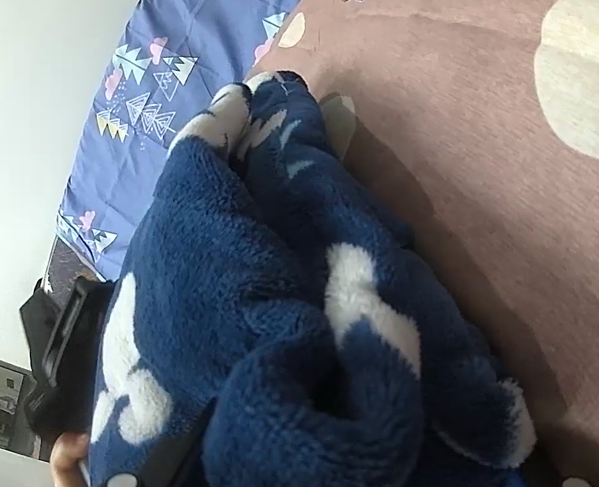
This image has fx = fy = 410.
Query: Range to the surface at 546,11 (meters)?
Result: 0.109m
Query: Of the surface at 225,247 and the surface at 501,401, which is a longer way from the camera?
Result: the surface at 225,247
Query: What's the z-distance of the surface at 37,411 from the camera (meters)?
Result: 0.227m
